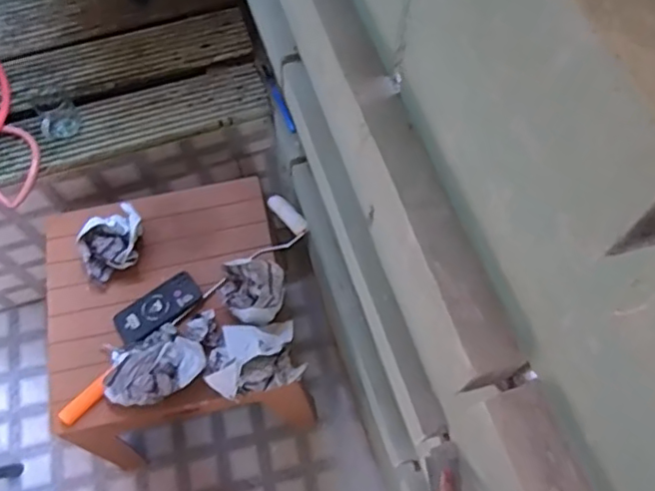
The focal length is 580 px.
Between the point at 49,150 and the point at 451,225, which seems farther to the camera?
the point at 49,150

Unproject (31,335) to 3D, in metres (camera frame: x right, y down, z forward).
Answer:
(-0.832, 0.254, 1.638)

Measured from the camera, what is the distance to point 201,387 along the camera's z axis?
105.0 cm

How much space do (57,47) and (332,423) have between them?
3.756ft

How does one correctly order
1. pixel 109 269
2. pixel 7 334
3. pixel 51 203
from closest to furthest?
pixel 109 269, pixel 51 203, pixel 7 334

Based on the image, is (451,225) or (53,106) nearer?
(451,225)

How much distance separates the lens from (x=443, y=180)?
19.70 inches

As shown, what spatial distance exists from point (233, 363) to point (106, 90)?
2.327 ft

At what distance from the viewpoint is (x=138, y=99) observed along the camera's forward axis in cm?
129.1

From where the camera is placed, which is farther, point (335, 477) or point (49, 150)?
point (335, 477)

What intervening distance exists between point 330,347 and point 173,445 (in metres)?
0.48

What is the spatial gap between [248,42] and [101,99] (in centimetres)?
35.2

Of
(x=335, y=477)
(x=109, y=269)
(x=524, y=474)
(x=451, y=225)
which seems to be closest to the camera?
(x=524, y=474)

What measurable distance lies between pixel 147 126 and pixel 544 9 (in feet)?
3.75

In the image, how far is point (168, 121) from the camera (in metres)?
1.26

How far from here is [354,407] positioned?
153.8 cm

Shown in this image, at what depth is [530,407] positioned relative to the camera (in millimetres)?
427

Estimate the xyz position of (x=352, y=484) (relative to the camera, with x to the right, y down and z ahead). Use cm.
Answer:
(6.5, 61.3, 149.4)

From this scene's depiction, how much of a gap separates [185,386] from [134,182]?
54.2 centimetres

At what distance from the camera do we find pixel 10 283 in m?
1.54

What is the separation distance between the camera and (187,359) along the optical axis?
1034 mm

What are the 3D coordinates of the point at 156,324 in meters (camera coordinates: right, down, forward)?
(-0.331, 0.153, 1.126)

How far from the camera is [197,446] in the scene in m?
1.49
